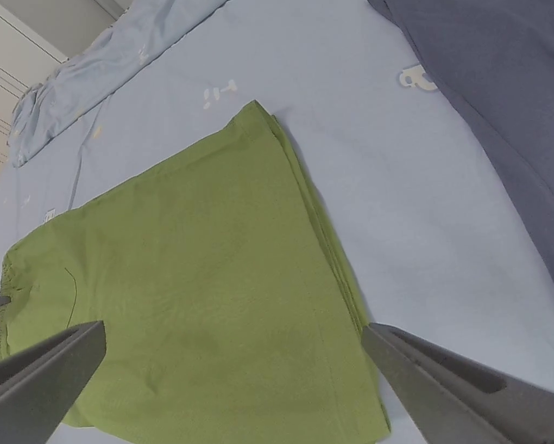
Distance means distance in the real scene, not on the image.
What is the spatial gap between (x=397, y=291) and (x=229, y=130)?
0.198 m

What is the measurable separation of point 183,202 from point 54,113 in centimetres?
67.2

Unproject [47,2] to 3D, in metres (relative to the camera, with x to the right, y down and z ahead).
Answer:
(-0.997, -0.976, 0.761)

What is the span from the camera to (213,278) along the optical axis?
217 mm

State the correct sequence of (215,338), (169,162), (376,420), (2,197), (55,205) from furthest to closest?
(2,197), (55,205), (169,162), (215,338), (376,420)

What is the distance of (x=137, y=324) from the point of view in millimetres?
225

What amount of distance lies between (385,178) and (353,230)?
4.3 cm

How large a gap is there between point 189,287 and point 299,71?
0.771 ft

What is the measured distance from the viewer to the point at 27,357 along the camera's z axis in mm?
53

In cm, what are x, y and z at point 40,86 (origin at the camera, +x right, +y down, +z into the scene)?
(-91.3, -52.1, 77.8)

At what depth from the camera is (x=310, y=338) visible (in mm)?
171

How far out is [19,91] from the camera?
37.62 inches

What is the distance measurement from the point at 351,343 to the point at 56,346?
14.8 cm

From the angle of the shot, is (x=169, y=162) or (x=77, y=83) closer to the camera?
(x=169, y=162)

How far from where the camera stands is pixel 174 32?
0.430m

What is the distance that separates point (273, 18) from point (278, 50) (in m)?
0.081

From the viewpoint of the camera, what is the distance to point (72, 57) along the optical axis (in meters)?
0.898

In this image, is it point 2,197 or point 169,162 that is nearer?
point 169,162

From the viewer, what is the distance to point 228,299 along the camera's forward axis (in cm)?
20.5

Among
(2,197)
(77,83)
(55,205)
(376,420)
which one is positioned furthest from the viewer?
(2,197)

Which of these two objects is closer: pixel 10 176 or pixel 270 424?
pixel 270 424

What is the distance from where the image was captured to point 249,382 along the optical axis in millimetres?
171

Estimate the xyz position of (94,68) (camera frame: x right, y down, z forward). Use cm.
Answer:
(-42.3, -35.9, 51.4)
